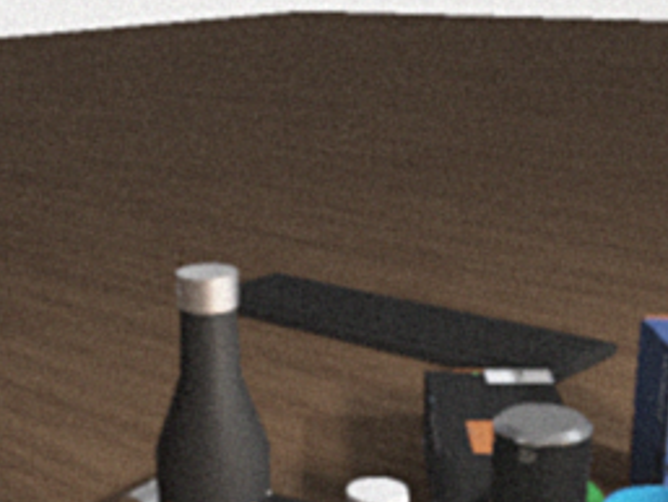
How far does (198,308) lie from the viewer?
2.036ft

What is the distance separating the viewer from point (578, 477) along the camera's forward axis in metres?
0.692

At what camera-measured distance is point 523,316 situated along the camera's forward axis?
1.373 metres

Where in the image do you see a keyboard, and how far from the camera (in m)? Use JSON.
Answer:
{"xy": [417, 329], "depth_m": 1.270}

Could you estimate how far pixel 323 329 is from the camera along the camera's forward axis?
129.6cm

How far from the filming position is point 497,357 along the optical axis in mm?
1182

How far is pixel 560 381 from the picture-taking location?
116.3 cm

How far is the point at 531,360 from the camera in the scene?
1.178m
